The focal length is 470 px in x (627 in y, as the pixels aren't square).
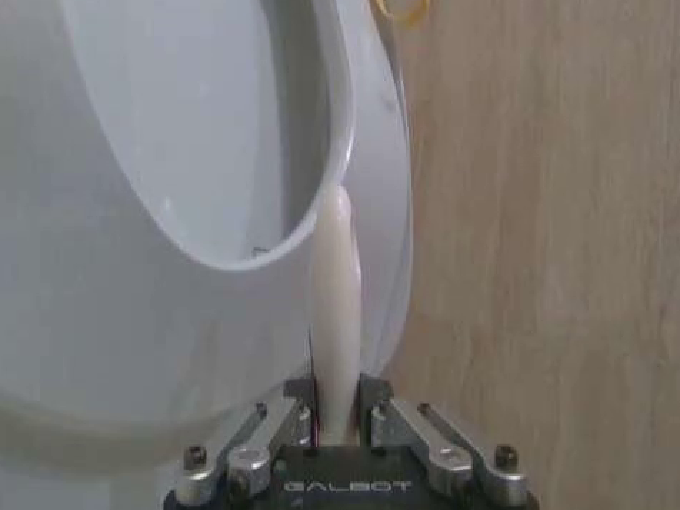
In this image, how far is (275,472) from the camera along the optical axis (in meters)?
0.134

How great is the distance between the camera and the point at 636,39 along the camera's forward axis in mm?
567

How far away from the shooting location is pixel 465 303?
2.060 feet

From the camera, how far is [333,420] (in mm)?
183

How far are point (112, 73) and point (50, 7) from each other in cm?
10.2

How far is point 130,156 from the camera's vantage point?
25.3 centimetres

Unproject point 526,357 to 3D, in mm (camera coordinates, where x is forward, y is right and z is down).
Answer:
(581, 227, 95)

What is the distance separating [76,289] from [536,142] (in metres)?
0.575

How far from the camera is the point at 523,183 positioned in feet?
1.998

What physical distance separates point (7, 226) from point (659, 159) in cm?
61.5

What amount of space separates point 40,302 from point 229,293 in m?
0.090

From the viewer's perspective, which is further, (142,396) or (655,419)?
(655,419)

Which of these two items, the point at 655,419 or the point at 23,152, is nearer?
the point at 23,152

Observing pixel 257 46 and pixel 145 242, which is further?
pixel 257 46

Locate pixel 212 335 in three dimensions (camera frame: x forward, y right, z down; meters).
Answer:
(0.229, -0.064, 0.030)

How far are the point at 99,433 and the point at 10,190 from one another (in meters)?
0.090

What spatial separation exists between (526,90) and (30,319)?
61.2 centimetres

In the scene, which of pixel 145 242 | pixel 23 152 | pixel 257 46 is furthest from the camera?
pixel 257 46

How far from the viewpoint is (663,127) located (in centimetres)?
54.0

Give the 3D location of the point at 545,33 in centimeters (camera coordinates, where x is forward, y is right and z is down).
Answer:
(62.2, 26.9, -22.0)

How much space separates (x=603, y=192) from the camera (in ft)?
1.843

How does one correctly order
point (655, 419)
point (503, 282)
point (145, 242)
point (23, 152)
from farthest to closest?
point (503, 282), point (655, 419), point (145, 242), point (23, 152)

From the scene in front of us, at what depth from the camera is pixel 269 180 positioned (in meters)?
0.330
